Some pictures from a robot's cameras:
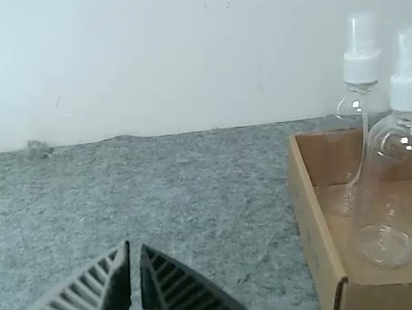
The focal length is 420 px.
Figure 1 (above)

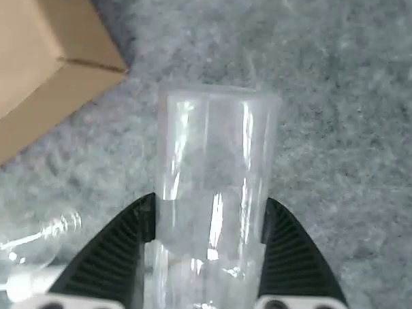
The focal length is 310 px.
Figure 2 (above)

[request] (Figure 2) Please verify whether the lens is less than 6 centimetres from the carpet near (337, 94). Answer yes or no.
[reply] No.
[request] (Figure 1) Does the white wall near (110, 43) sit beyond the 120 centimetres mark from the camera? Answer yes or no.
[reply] No.
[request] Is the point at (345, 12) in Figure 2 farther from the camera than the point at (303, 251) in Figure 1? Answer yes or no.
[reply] No.
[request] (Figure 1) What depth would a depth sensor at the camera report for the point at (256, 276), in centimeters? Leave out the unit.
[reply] 37.2
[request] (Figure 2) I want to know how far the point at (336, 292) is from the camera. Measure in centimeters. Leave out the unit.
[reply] 8.3
